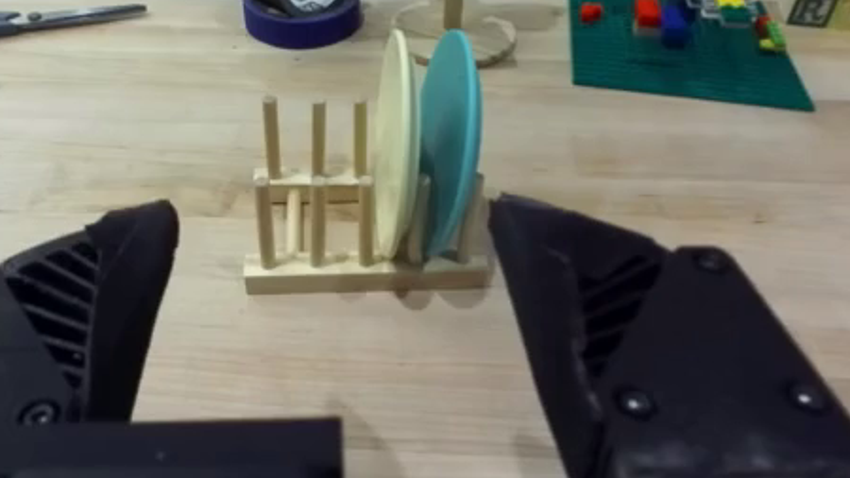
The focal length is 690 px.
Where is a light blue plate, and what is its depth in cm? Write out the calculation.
Location: (454, 80)
Opposite edges: (450, 31), (450, 242)
Size in pixels = 242 - 31 = 211 px
True size ≈ 10.6 cm
Depth = focal length * true size / size in pixels = 690 * 10.6 / 211 = 34.7 cm
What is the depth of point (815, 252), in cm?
37.7
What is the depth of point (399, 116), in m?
0.309
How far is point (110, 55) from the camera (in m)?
0.545
